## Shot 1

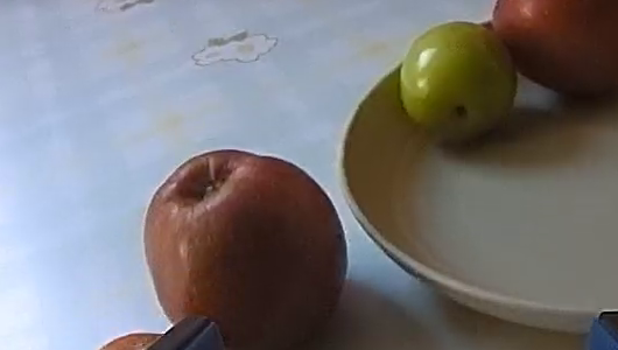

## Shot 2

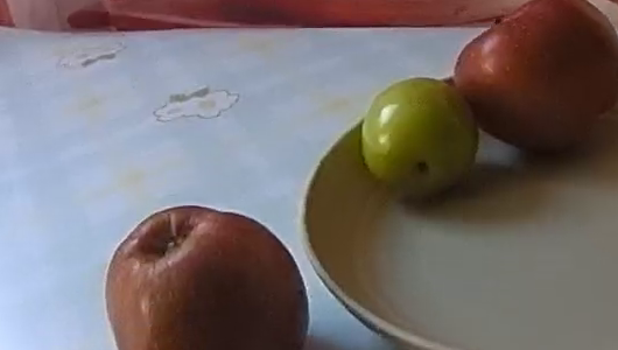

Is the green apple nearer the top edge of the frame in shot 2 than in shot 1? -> No.
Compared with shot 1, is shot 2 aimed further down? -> No.
